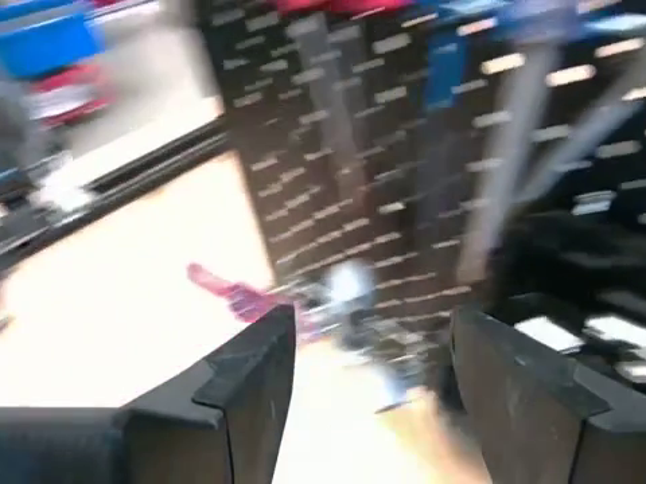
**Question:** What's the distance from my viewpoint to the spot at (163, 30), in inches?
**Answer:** In camera coordinates, the spot at (163, 30) has a depth of 127.9 inches.

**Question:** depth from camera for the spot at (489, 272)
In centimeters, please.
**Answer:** From the lens, the spot at (489, 272) is about 18.9 centimeters away.

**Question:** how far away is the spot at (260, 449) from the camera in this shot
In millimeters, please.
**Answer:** The spot at (260, 449) lies at roughly 73 millimeters from the camera.

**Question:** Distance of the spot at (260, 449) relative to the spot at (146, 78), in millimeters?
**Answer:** The segment joining the spot at (146, 78) and the spot at (260, 449) has a length of 3081 millimeters.

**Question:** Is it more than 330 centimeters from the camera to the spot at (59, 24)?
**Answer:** No.

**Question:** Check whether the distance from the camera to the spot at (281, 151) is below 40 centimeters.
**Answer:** Yes.

